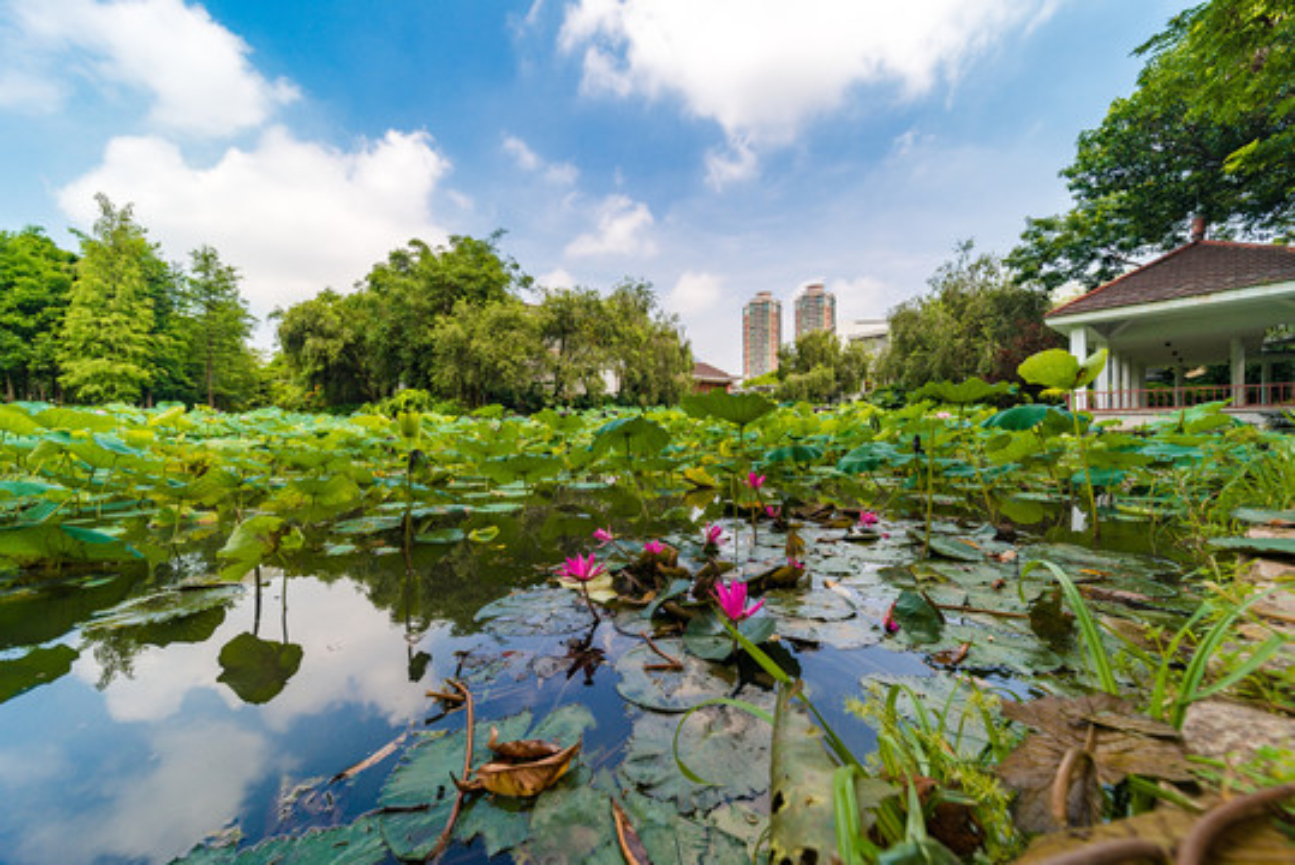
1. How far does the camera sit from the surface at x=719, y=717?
It's 99.8 centimeters away.
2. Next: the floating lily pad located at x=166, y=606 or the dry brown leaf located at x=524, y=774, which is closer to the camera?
The nearer one is the dry brown leaf.
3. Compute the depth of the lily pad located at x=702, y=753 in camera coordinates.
About 92.2 centimeters.
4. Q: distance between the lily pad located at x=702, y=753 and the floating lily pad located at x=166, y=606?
Close to 146.2 centimeters.
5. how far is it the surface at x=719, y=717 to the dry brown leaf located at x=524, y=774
About 34.6 centimeters, straight-line.
